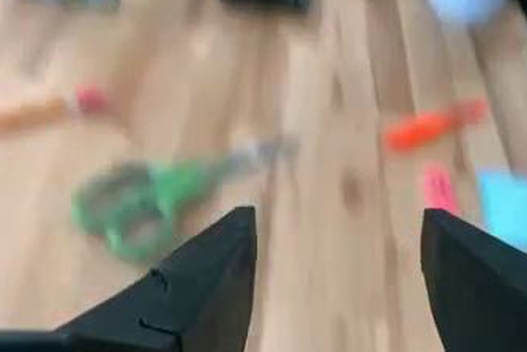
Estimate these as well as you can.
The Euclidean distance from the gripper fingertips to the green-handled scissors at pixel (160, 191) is 31 centimetres.
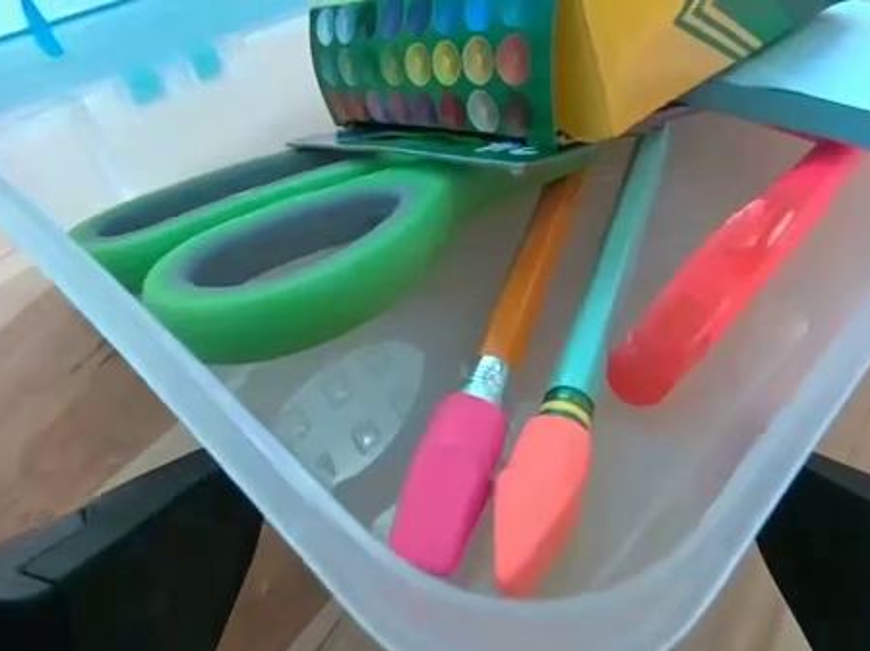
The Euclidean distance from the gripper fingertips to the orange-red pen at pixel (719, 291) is 5 centimetres.
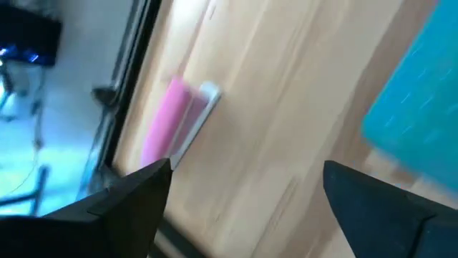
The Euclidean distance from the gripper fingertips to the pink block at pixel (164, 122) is 20 centimetres.
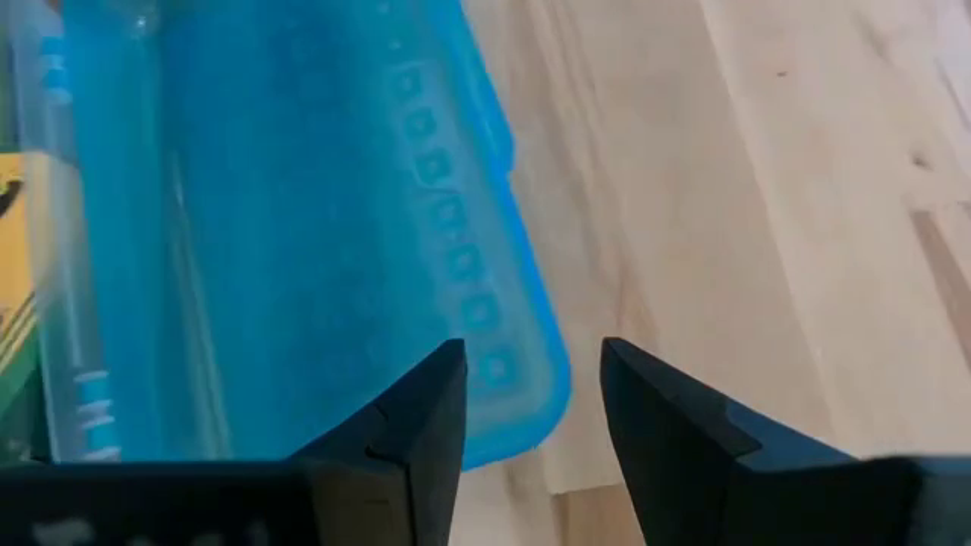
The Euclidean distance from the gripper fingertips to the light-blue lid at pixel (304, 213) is 12 centimetres.
